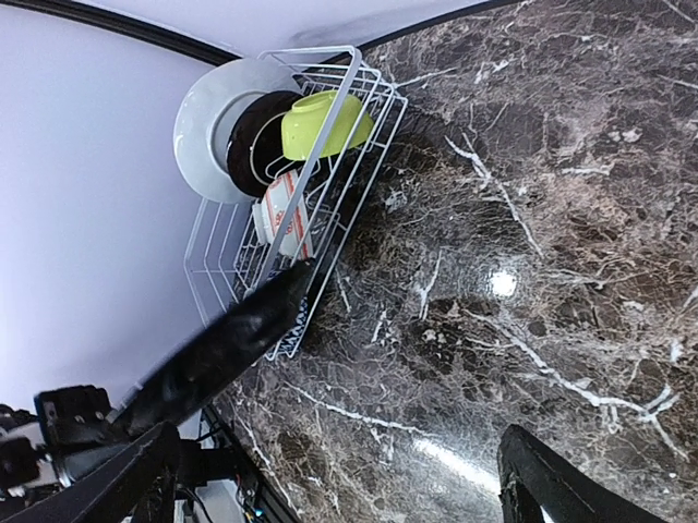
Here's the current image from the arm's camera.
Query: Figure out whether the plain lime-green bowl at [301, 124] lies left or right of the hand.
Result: left
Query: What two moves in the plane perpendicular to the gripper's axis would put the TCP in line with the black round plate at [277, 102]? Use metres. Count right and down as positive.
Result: -0.079, -0.080
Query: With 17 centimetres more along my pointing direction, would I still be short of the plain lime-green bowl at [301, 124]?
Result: Yes
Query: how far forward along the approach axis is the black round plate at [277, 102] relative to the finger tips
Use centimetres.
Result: 42.0
